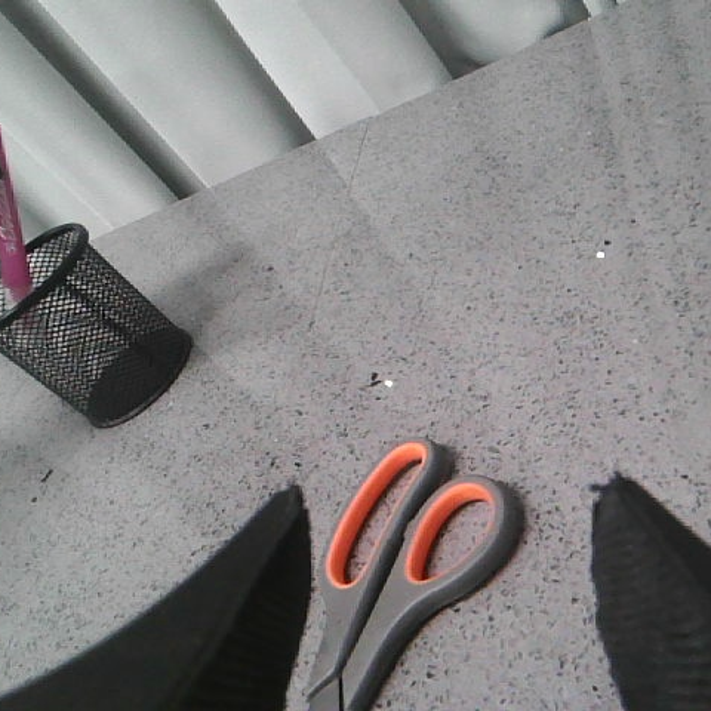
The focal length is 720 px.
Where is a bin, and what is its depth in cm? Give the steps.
Location: (76, 336)
Opposite edges: (32, 284), (150, 403)
Apparent span = sqrt((150 - 32)**2 + (403 - 284)**2) = 168 px
Actual span ~ 9.8 cm
Depth = focal length * actual span / apparent span = 720 * 9.8 / 168 = 42.0 cm
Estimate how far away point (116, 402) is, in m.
0.453
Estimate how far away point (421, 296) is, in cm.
39.6
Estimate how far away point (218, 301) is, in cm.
50.7
